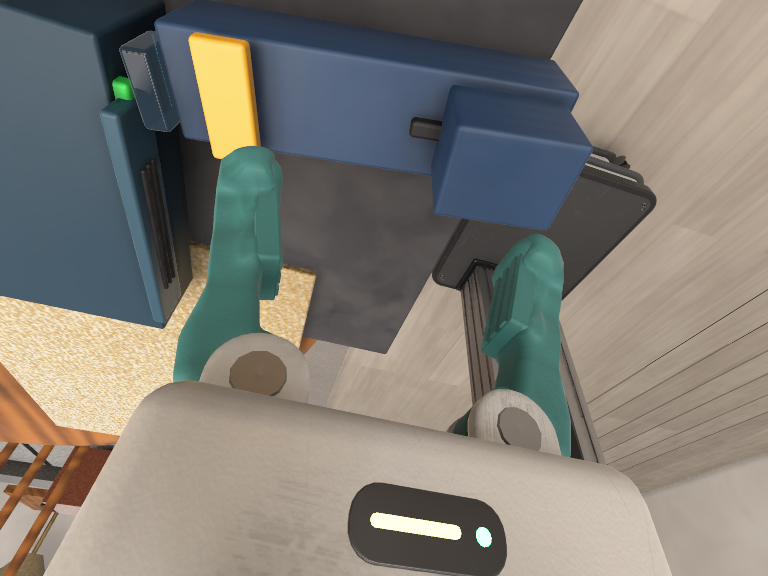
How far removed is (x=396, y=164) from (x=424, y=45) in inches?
2.16

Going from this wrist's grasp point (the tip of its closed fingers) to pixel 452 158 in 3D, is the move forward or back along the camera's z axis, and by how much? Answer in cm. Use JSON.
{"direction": "forward", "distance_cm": 2.3}

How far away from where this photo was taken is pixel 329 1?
0.180 m

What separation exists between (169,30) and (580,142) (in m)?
0.168

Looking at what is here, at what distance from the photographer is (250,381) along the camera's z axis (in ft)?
0.207

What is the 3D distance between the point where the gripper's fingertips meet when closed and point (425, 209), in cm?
14.8

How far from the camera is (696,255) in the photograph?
1.279 metres

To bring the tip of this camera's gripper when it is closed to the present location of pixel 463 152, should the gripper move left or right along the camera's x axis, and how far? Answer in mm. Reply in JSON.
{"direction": "right", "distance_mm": 25}

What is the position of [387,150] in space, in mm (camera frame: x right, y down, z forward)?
(2, -68, 186)

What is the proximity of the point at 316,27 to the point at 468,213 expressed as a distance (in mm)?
112

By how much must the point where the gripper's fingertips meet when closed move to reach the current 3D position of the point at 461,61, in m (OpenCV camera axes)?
(0.030, -0.079, 0.048)

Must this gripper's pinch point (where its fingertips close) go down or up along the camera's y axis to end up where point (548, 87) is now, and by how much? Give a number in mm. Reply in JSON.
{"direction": "up", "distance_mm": 64}

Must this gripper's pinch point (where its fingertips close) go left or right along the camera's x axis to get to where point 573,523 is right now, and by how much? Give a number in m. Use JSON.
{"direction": "right", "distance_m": 0.020}

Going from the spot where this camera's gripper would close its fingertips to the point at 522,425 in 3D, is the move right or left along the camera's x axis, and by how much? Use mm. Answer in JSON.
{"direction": "right", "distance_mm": 22}

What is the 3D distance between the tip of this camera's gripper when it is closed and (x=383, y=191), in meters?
0.141

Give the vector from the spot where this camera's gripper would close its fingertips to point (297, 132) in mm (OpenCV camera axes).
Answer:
(-46, -53, 61)

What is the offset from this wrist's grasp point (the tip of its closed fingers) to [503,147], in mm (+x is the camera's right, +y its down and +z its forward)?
(40, -30, 19)

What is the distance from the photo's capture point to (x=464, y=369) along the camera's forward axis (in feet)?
6.219

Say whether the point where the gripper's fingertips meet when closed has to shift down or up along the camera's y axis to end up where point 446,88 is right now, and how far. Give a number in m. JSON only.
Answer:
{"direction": "up", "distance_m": 0.064}

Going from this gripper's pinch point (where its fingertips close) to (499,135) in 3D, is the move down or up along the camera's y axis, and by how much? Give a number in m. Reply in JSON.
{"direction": "up", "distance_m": 0.033}
